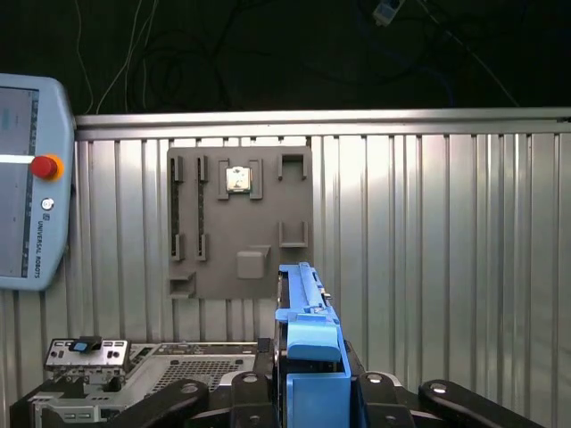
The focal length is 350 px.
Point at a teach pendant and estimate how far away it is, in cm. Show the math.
Position in the image: (28, 178)
Opposite edges: (37, 77), (37, 290)
Size in pixels = 290 - 77 = 213 px
Actual size ≈ 29.2 cm
Depth = focal length · actual size / size in pixels = 350 · 29.2 / 213 = 48.0 cm
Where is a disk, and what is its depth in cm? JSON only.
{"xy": [309, 312], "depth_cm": 15.2}
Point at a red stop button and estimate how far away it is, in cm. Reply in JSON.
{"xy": [44, 168], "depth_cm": 45.7}
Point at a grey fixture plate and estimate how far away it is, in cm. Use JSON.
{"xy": [242, 224], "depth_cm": 50.3}
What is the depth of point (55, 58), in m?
1.333
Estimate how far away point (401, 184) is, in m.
0.508
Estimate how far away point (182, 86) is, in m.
1.322
